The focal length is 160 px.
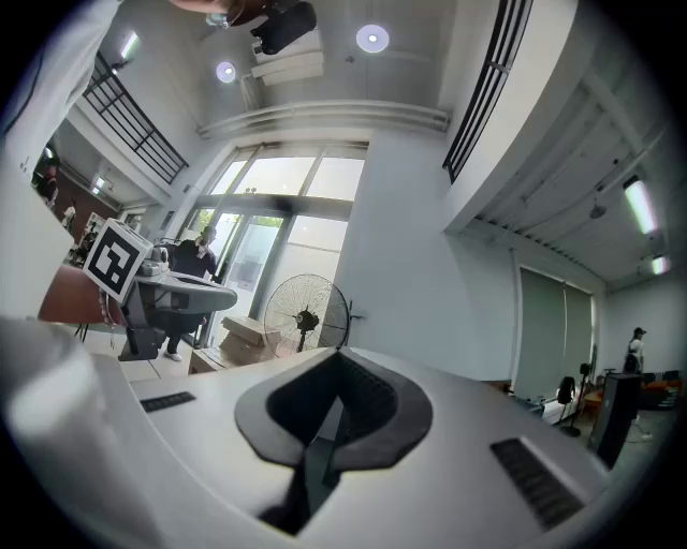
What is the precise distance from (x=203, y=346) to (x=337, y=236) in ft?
8.454

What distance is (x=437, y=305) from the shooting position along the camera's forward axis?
5.123 ft

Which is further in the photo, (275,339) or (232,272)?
(232,272)

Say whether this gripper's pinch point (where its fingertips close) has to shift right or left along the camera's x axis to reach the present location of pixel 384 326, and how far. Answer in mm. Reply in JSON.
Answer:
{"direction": "right", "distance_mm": 431}

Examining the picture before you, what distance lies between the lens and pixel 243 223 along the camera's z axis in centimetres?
242.2

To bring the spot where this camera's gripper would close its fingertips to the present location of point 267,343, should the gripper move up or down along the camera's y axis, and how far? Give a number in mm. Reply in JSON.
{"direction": "down", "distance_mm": 688}

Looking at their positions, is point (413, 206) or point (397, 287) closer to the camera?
point (397, 287)

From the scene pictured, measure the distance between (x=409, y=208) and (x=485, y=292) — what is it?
4.590ft

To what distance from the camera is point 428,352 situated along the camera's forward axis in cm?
142.8

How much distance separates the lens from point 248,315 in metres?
1.947

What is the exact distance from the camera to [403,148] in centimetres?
233.0

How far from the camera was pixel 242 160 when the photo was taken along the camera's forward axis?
313.8 centimetres

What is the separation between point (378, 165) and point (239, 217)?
244.2 centimetres

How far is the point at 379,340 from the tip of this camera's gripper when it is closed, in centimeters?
157.9

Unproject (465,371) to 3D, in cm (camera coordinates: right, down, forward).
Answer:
(131.2, 107.8, 132.1)

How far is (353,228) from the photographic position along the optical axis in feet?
6.196

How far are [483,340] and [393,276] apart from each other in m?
1.296

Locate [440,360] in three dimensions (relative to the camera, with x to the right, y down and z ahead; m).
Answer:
(1.006, 0.923, 1.388)

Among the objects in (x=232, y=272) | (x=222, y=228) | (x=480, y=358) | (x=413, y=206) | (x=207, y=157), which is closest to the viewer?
(x=480, y=358)

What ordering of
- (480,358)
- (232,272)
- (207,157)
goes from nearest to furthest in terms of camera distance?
(480,358) < (232,272) < (207,157)

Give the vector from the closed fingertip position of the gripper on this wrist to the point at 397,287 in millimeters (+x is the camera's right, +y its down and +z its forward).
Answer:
(589, 128, 1541)

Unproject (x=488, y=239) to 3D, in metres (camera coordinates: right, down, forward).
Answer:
(1.956, -0.415, 1.714)

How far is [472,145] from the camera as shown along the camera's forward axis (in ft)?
4.556

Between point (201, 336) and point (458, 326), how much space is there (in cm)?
336.1

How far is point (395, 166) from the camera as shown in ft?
7.176

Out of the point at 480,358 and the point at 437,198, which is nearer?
the point at 480,358

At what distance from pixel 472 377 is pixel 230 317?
2.684m
